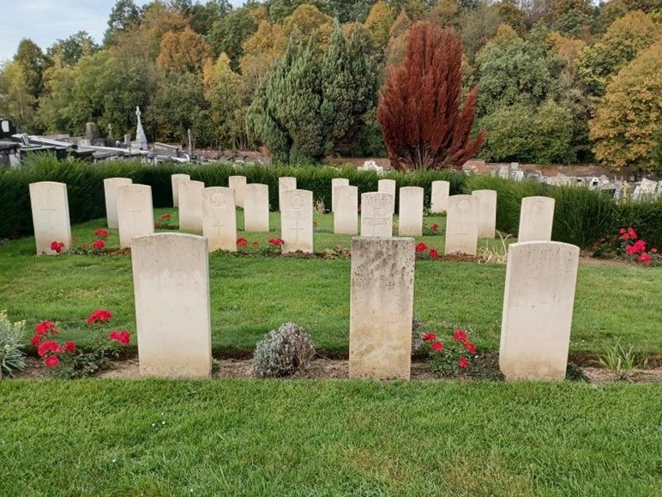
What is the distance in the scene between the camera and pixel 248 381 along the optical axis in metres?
4.26

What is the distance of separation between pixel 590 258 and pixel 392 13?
46454 millimetres

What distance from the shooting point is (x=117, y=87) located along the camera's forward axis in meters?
41.7

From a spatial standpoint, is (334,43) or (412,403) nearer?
(412,403)

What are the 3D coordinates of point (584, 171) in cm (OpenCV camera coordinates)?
(1651, -503, 3251)

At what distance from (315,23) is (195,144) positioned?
15676 mm

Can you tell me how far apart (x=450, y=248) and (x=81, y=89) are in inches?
1595

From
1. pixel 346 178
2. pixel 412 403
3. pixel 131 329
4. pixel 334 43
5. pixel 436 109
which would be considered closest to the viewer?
pixel 412 403

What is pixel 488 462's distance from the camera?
3137 mm

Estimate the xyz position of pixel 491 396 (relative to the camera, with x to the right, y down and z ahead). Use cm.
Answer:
(126, 116, 396)

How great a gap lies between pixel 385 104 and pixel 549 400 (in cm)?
2095

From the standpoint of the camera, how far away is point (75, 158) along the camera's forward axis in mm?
19819

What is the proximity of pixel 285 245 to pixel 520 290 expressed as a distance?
6863mm

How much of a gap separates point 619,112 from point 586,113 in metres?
5.52

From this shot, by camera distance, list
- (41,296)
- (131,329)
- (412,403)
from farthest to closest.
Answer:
(41,296), (131,329), (412,403)

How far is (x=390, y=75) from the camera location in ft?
79.9

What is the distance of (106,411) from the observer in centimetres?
383

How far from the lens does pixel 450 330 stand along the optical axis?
574cm

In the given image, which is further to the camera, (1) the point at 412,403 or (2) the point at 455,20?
(2) the point at 455,20

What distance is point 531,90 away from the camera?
3426 cm

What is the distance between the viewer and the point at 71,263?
30.3ft

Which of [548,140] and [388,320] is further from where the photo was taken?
[548,140]

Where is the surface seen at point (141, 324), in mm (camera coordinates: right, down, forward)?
(-1581, 640, 4443)
